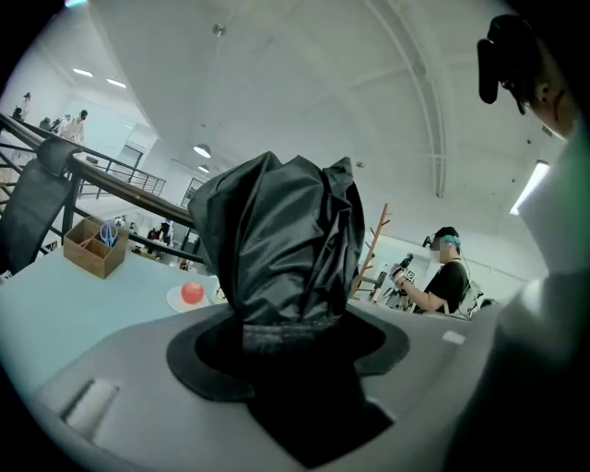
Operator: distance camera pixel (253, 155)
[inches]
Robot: approx. 188.5 in
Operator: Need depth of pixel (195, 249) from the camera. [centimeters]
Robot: approx. 699.0 cm
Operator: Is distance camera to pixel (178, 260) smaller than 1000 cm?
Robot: yep
